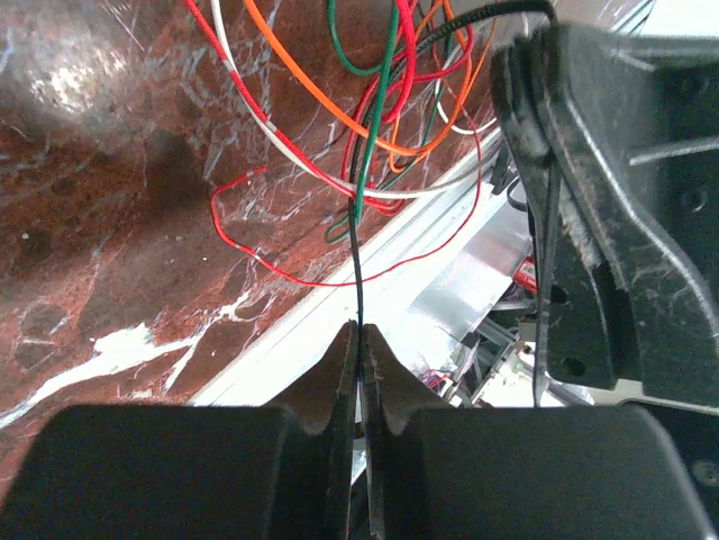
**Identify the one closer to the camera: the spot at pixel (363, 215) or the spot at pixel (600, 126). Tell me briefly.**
The spot at pixel (600, 126) is closer.

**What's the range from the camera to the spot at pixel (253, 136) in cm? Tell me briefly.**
Around 14.7 centimetres.

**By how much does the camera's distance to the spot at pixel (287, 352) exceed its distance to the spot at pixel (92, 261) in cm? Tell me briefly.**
Approximately 13.3 centimetres.

